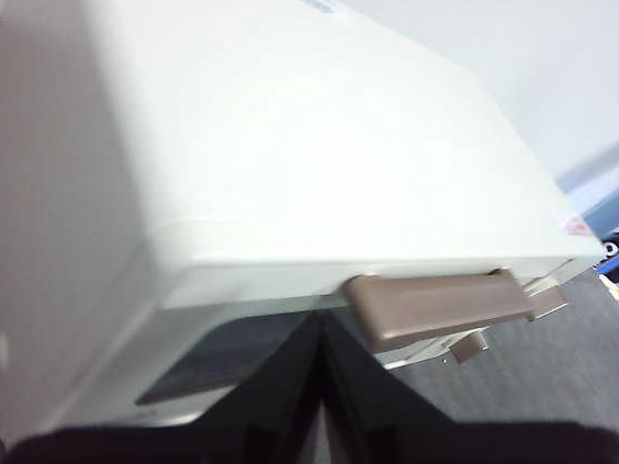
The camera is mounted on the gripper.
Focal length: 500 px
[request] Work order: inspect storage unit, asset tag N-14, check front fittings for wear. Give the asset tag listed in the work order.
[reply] The asset tag is N-14.
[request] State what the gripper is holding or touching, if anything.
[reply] Nothing that can be seen
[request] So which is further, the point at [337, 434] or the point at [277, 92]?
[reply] My answer is the point at [277, 92].
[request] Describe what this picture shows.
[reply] A close, tilted view shows a white cabinet-like unit with a pale top and brownish handle-like parts on its front, above a dark grey floor, with the gripper's dark, blurry fingers at the bottom.
